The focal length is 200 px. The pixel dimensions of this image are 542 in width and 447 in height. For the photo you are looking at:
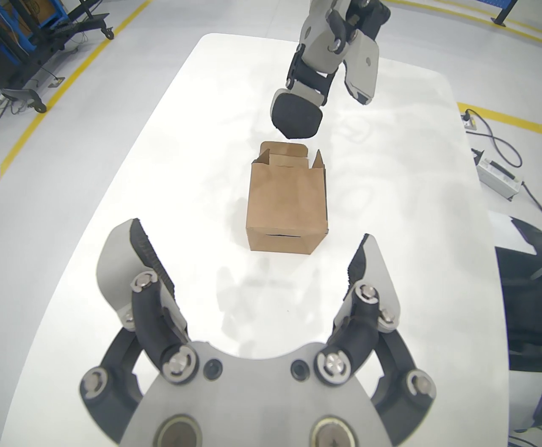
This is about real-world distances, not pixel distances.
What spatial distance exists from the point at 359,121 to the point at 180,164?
1.077ft

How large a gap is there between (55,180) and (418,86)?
1633 millimetres

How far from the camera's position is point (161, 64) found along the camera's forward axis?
4.756 ft

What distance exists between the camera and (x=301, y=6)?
1.766m

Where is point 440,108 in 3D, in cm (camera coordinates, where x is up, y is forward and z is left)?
(24.3, 38.6, -37.2)

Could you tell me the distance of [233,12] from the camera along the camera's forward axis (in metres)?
1.756

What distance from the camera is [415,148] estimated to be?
13.50 inches

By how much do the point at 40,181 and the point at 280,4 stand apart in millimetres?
2474

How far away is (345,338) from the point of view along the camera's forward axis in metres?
0.066

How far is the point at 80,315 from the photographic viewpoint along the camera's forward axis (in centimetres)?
23.6

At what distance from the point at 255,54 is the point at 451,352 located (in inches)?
24.68

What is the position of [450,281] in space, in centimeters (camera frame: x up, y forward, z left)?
(-7.2, 25.6, -25.5)

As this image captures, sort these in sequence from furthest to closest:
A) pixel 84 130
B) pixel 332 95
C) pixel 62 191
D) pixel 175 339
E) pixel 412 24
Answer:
pixel 412 24 > pixel 84 130 > pixel 62 191 > pixel 332 95 > pixel 175 339

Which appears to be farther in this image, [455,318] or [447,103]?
[447,103]

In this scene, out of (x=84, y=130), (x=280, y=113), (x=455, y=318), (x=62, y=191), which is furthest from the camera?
(x=84, y=130)

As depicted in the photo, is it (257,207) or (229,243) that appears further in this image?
(229,243)

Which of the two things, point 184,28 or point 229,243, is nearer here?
point 229,243

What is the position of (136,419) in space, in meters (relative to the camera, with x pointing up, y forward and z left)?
(-0.049, 0.048, 0.031)

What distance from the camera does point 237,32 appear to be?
1.591 metres

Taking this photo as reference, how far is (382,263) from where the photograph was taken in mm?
97

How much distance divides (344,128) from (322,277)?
10.69 inches

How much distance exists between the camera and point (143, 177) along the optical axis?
0.315 metres

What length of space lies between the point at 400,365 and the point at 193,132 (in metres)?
0.392
